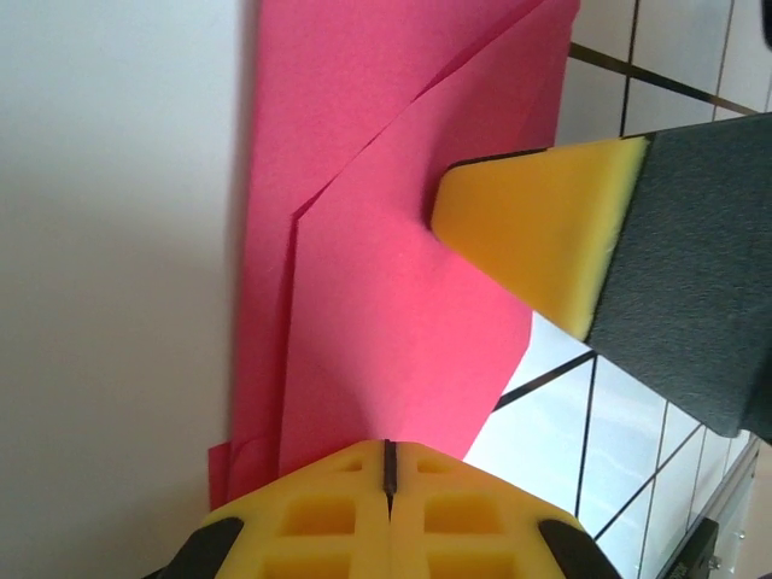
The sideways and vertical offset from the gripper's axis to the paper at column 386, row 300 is 0.1 cm left and 2.6 cm up.
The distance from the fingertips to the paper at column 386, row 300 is 3.3 cm.
